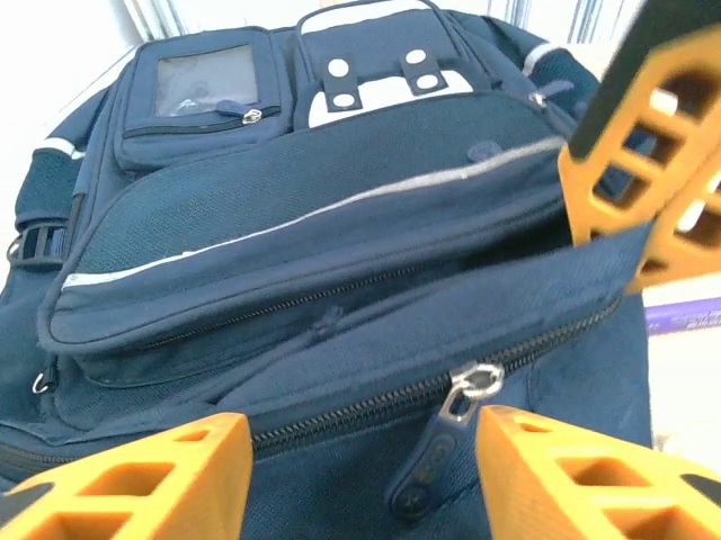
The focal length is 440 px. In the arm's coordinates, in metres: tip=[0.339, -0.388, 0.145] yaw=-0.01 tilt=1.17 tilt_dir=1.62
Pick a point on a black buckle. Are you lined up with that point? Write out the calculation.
Black buckle: at (38, 248)
Spot straight below the gripper: (374, 473)
Offset right in the picture ≈ -0.191 m
Offset up in the picture ≈ 0.133 m
Picture right, in the arm's axes = (cos(yaw), sin(yaw)) = (cos(-0.01), sin(-0.01)) = (1.000, -0.010)
Picture up, in the arm's axes = (-sin(yaw), cos(yaw)) = (0.010, 1.000)
Move = offset right × picture right + offset up × picture up = -0.191 × (1.000, -0.010) + 0.133 × (0.010, 1.000) = (-0.190, 0.135) m
Goal = tip + move = (0.339, -0.388) + (-0.190, 0.135) = (0.149, -0.253) m
Length of the move = √((-0.190)² + 0.135²) = 0.233 m
Lined up (within 0.02 m)? 0.233 ≥ 0.02, so no
